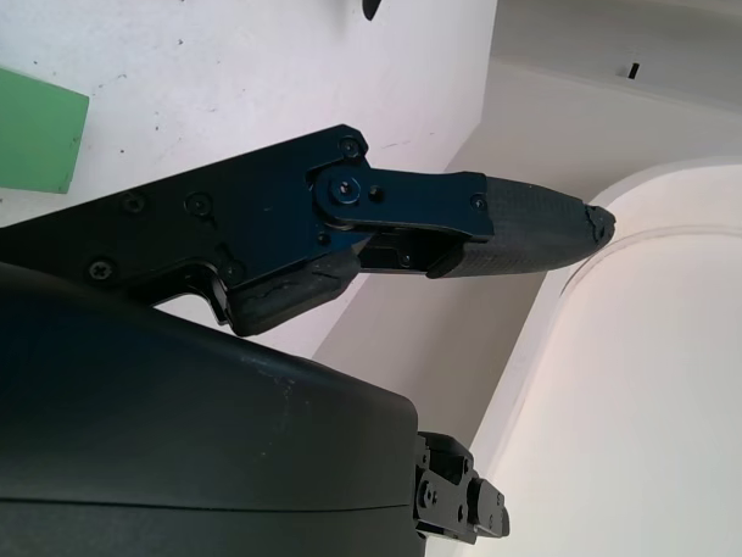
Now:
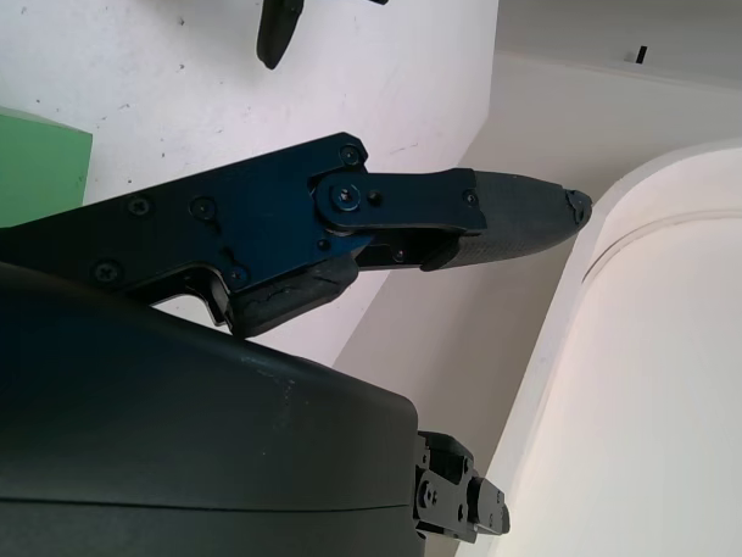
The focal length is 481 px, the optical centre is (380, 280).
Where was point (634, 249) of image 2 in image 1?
[616, 259]
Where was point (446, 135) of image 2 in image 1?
[438, 135]
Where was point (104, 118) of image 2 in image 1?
[100, 86]
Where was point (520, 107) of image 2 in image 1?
[513, 115]
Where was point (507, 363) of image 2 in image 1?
[486, 364]
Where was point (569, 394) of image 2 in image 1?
[545, 396]
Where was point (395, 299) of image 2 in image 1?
[379, 295]
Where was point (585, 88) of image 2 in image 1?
[577, 99]
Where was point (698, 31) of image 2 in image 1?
[689, 51]
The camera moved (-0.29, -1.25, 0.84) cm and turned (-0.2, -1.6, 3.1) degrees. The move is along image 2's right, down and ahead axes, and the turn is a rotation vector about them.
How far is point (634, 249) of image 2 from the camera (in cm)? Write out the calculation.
Match in image 1: (616, 259)
Lens distortion: small
Without the rotation = (616, 259) rotated by (0.2, 1.6, -3.1) degrees = (631, 244)
Parallax in y = 244 - 249 = -5 px, too small to triangulate
Estimated depth: about 109.9 cm
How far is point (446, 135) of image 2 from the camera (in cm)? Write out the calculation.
Match in image 1: (438, 135)
Lens distortion: small
Without the rotation = (438, 135) rotated by (0.2, 1.6, -3.1) degrees = (444, 129)
Parallax in y = 129 - 135 = -6 px, too small to triangulate
Estimated depth: about 81.6 cm
